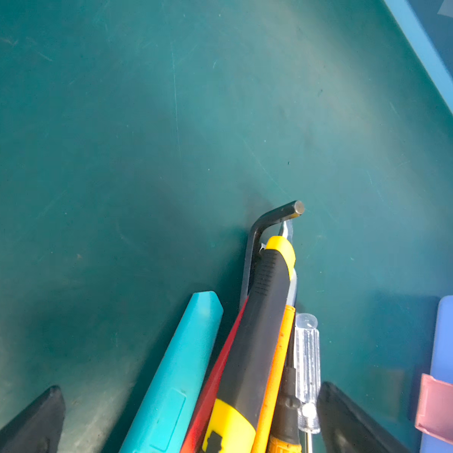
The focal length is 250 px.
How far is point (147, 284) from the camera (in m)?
0.15
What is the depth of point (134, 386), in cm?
13.6
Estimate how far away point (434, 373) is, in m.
0.24
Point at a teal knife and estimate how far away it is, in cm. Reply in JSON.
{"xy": [176, 373], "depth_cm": 13.1}
